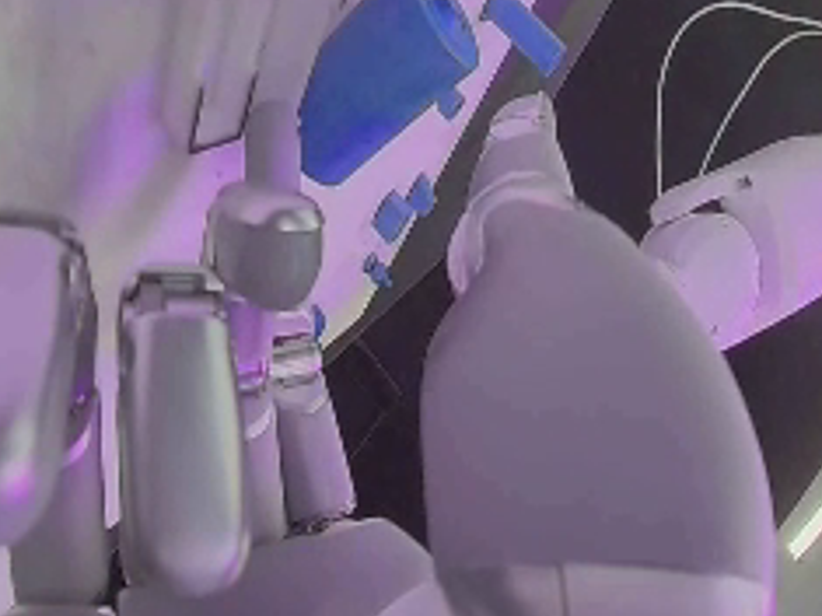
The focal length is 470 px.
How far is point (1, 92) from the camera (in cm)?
7.7
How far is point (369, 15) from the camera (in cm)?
12.1
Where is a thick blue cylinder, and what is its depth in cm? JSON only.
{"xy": [411, 40], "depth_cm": 11.7}
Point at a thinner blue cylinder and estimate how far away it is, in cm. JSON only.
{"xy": [533, 40], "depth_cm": 21.1}
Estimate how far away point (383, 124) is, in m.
0.135
